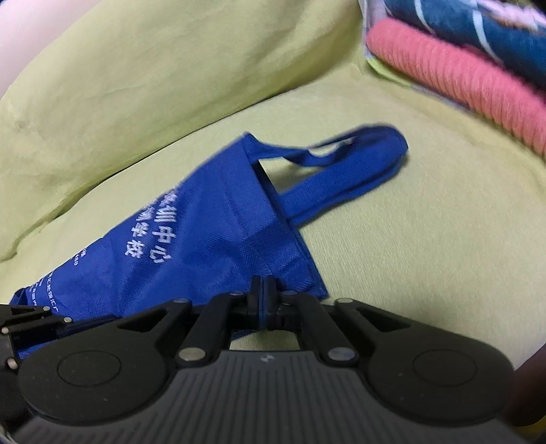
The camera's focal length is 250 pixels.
Could you tell me how far apart point (327, 39) and point (64, 154) really are?
(A) 27 inches
(B) 14 inches
(C) 53 inches
(A)
What's the camera depth reading for point (335, 128)?
(A) 12 inches
(B) 20 inches
(C) 32 inches
(A)
Work out whether point (327, 39) or point (358, 348) is the more distant one.
(A) point (327, 39)
(B) point (358, 348)
(A)
